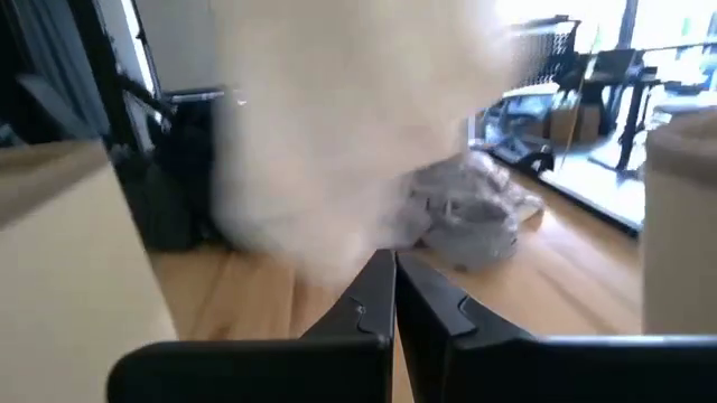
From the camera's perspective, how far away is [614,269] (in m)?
0.39

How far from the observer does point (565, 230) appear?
1.563ft

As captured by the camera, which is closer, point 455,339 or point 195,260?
point 455,339

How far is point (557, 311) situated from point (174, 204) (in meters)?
0.48

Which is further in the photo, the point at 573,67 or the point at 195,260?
the point at 573,67

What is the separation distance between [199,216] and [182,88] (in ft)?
10.90

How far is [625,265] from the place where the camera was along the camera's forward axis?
39.6 cm

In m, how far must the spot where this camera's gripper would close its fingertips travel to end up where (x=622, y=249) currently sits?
0.44

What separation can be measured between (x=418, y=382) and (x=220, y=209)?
0.45m

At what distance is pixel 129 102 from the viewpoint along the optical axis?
656 millimetres

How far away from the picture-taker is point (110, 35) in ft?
2.04

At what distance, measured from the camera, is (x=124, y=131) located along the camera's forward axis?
2.201ft

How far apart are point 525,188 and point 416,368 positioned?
60.3cm

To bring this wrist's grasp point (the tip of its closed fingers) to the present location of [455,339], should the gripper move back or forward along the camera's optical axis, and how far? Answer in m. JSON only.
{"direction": "back", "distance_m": 0.051}

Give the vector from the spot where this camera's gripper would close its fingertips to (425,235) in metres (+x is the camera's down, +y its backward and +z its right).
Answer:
(0.023, -0.355, 0.069)

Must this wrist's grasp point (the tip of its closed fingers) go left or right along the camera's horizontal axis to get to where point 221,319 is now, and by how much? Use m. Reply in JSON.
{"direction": "left", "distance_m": 0.153}

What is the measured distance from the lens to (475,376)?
0.05m

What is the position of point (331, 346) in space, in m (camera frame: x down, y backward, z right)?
(0.014, -0.036, -0.003)

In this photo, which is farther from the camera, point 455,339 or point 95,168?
point 95,168

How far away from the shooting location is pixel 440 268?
41.8 cm

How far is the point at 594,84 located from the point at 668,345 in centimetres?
322.8

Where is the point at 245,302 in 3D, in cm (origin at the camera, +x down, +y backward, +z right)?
(10.6, -38.5, -12.4)

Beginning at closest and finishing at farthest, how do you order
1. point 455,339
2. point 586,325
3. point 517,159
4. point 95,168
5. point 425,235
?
point 455,339 → point 95,168 → point 586,325 → point 425,235 → point 517,159

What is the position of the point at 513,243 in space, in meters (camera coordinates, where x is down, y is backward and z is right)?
(0.050, -0.447, 0.186)

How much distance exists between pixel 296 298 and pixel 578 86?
2.77m

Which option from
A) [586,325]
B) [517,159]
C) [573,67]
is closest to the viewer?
[586,325]

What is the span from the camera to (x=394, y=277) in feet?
0.28
